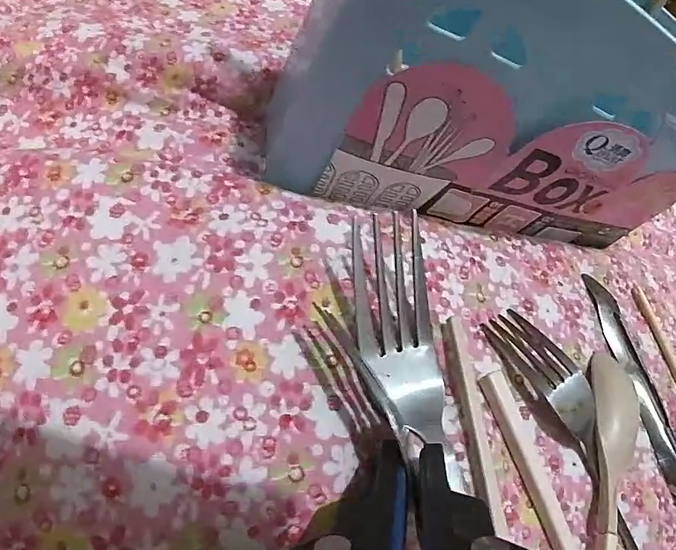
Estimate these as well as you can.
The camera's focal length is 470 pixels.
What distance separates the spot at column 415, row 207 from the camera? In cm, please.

Approximately 17.2 centimeters.

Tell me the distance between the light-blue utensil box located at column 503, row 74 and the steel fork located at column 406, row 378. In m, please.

Approximately 0.092 meters.

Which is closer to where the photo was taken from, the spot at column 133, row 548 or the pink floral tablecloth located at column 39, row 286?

The spot at column 133, row 548.

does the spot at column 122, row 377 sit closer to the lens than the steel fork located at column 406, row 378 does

Yes.

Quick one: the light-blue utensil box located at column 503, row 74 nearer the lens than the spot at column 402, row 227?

Yes.

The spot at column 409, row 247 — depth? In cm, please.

Approximately 16.1 centimeters.

